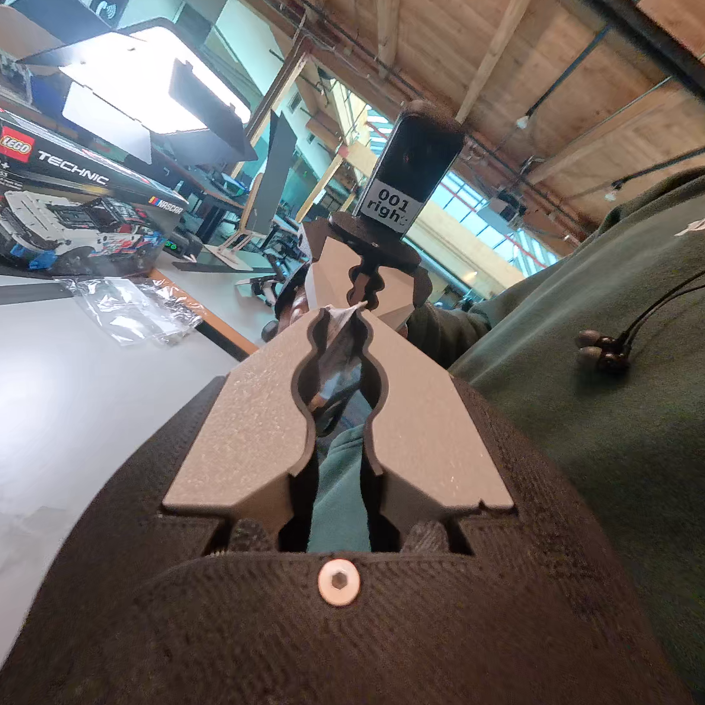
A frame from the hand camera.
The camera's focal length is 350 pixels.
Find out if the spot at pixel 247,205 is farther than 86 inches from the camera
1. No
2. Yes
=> 1. No
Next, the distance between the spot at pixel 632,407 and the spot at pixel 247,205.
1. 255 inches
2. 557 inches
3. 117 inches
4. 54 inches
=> 4. 54 inches
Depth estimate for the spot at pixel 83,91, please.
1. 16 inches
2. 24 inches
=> 2. 24 inches
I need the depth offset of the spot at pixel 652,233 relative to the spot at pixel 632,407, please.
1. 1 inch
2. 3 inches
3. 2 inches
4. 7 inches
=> 2. 3 inches
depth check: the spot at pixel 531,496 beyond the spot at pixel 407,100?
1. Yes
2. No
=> 2. No
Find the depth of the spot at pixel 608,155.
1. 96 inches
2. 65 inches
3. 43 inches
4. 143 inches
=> 4. 143 inches
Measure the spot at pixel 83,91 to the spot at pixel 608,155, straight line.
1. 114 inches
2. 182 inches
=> 2. 182 inches
